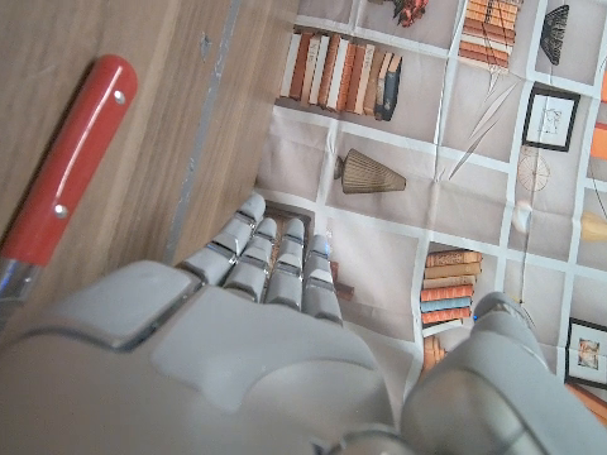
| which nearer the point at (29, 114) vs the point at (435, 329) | point at (29, 114) |
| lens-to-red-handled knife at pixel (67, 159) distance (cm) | 11.3 |
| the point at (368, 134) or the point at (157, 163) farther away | point at (368, 134) |
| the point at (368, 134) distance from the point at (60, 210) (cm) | 48.9 |
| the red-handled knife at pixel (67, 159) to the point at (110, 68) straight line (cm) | 4.0 |
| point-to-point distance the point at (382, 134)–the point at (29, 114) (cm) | 50.4 |
